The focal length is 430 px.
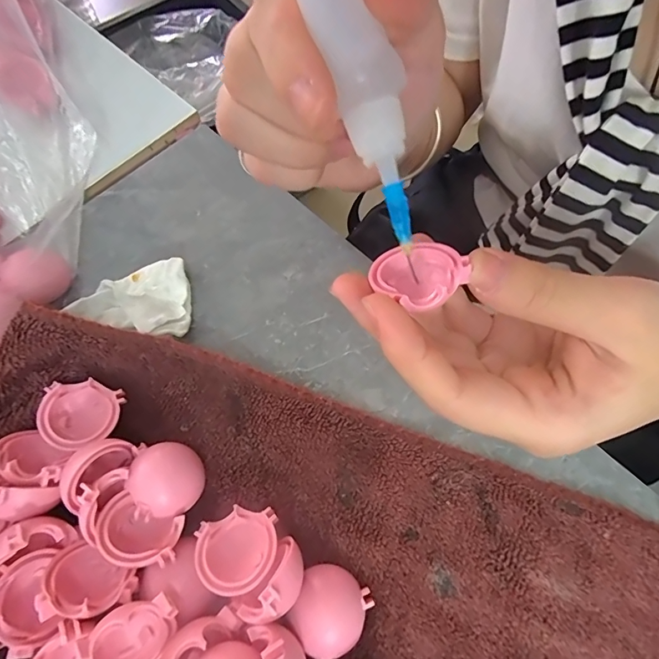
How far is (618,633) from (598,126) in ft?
0.678

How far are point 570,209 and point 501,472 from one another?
138 mm

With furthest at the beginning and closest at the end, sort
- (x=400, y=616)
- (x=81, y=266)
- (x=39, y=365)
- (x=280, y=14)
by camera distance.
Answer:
(x=81, y=266) → (x=39, y=365) → (x=400, y=616) → (x=280, y=14)

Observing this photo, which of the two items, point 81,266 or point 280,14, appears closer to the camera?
point 280,14

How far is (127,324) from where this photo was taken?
0.202m

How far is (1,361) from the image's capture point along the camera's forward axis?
0.175m

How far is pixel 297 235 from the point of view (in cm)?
22.9

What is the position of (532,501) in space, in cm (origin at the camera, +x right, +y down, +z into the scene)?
(8.2, 6.9, 17.4)

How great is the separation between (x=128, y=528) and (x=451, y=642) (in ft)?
0.417

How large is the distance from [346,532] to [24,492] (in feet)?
0.393

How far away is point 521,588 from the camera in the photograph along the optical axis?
161 mm

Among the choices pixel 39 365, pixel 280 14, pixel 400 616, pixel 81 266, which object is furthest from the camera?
pixel 81 266

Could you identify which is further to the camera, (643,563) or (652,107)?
(652,107)

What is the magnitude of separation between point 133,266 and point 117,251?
0.014 meters

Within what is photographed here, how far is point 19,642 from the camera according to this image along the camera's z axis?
0.145 meters

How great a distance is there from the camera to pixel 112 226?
23.4 centimetres

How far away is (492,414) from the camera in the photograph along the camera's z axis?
133mm

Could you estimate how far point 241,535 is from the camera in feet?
0.548

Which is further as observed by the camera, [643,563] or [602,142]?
[602,142]

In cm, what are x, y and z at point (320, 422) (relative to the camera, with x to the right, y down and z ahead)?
(-0.4, 4.0, 18.4)

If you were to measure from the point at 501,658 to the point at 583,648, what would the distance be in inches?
1.16

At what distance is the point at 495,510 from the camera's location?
0.172 m

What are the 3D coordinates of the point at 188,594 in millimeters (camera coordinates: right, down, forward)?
(-50, 95, 154)
